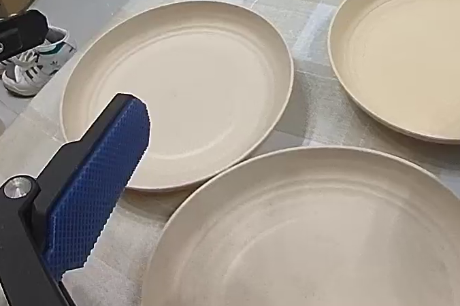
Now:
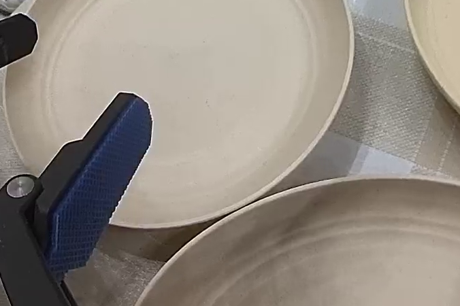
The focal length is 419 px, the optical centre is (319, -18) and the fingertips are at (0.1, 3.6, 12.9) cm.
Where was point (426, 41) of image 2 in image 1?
[345, 73]
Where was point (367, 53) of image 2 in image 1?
[307, 83]
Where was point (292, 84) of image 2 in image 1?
[257, 104]
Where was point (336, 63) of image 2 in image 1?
[282, 89]
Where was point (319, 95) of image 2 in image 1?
[275, 109]
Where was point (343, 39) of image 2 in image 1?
[287, 73]
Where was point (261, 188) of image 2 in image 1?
[230, 163]
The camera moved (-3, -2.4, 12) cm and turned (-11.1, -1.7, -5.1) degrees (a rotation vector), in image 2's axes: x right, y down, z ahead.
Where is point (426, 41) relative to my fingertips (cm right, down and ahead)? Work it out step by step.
Match in image 1: (345, 73)
Lens distortion: small
Without the rotation = (345, 73) rotated by (11.1, 1.7, 5.1) degrees = (352, -7)
Parallax in x = 352 - 426 = -74 px
Pixels from centre = 352 - 319 = 33 px
Depth = (focal length * move right - pixels from centre * move ahead) / parallax = (419 * (-3) - 33 * 12) / (-74) = (-1257 - 396) / (-74) = -1653 / (-74) = 22.3 cm
Right of the camera ~ 5.9 cm
Down from the camera ~ 3.3 cm
Offset = (right, down, depth) - fingertips = (5.9, 3.3, 22.3) - (0.1, 3.6, 12.9) = (5.8, -0.3, 9.4) cm
Would closing now pinch that exact spot? no
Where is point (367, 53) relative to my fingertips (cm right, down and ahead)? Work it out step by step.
Match in image 1: (307, 83)
Lens distortion: small
Without the rotation = (307, 83) rotated by (11.1, 1.7, 5.1) degrees = (314, -1)
Parallax in y = -1 - 53 = -54 px
Pixels from centre = -1 - (-18) = 17 px
Depth = (focal length * move down - pixels from centre * move ahead) / parallax = (419 * (-2.4) - 17 * 12) / (-54) = (-1005.6 - 204) / (-54) = -1209.6 / (-54) = 22.4 cm
Right of the camera = (x - centre x) * depth / focal length = (367 - 319) * 22.4 / 419 = 2.6 cm
Down from the camera = (y - centre y) * depth / focal length = (53 - (-18)) * 22.4 / 419 = 3.8 cm
Offset = (right, down, depth) - fingertips = (2.6, 3.8, 22.4) - (0.1, 3.6, 12.9) = (2.5, 0.2, 9.5) cm
Would closing now pinch that exact spot? no
